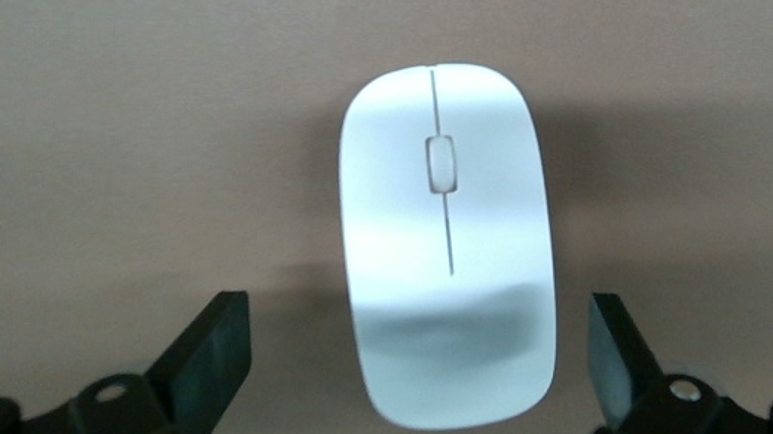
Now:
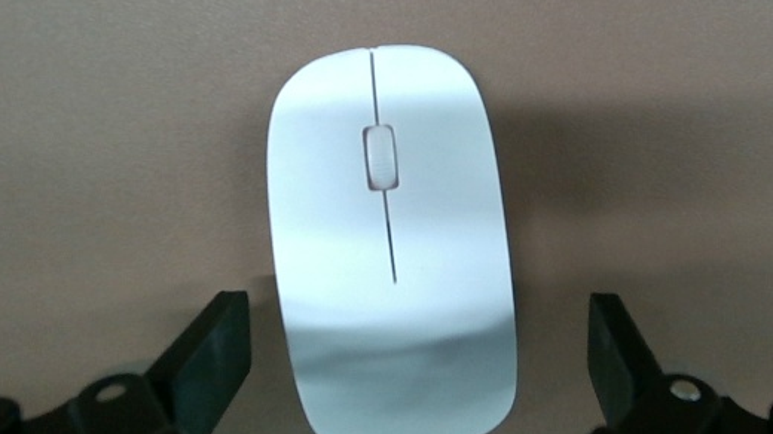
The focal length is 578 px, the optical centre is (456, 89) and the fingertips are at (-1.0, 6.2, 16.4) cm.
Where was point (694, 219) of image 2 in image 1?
[713, 217]
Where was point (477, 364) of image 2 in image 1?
[521, 343]
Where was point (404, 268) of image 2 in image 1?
[460, 262]
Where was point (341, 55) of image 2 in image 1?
[404, 72]
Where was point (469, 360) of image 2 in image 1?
[514, 338]
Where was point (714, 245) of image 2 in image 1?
[730, 242]
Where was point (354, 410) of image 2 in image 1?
[410, 382]
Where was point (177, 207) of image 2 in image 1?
[252, 203]
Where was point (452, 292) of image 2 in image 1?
[501, 280]
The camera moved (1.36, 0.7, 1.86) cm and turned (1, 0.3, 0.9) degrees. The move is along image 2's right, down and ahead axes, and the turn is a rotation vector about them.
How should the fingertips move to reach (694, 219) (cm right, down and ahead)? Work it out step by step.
Match in image 1: (713, 217)
Lens distortion: small
Without the rotation = (713, 217) rotated by (-1, -0.3, -0.9) degrees = (712, 223)
Disparity in x = 712 − 694 = 18 px
Pixels from centre = 712 − 456 = 256 px
Depth = (focal length × move right − pixels from centre × move ahead) / disparity = (578 × 1.36 − 256 × 1.86) / 18 = (786.08 − 476.16) / 18 = 309.92 / 18 = 17.2 cm
Right of the camera = (x − centre x) × depth / focal length = (694 − 456) × 17.2 / 578 = 7.1 cm
Down from the camera = (y − centre y) × depth / focal length = (219 − 89) × 17.2 / 578 = 3.9 cm
From the fingertips = (right, down, depth) − fingertips = (7.1, 3.9, 17.2) − (-1.0, 6.2, 16.4) = (8.1, -2.3, 0.8) cm
Between the fingers? no
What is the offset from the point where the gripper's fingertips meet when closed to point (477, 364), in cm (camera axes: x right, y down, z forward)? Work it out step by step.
Match in image 1: (521, 343)
Lens distortion: small
Without the rotation = (521, 343) rotated by (-1, -0.3, -0.9) degrees = (523, 354)
Disparity in x = 523 − 477 = 46 px
Pixels from centre = 523 − 456 = 67 px
Depth = (focal length × move right − pixels from centre × move ahead) / disparity = (578 × 1.36 − 67 × 1.86) / 46 = (786.08 − 124.62) / 46 = 661.46 / 46 = 14.4 cm
Right of the camera = (x − centre x) × depth / focal length = (477 − 456) × 14.4 / 578 = 0.5 cm
Down from the camera = (y − centre y) × depth / focal length = (364 − 89) × 14.4 / 578 = 6.9 cm
From the fingertips = (right, down, depth) − fingertips = (0.5, 6.9, 14.4) − (-1.0, 6.2, 16.4) = (1.5, 0.7, -2.0) cm
Between the fingers? yes
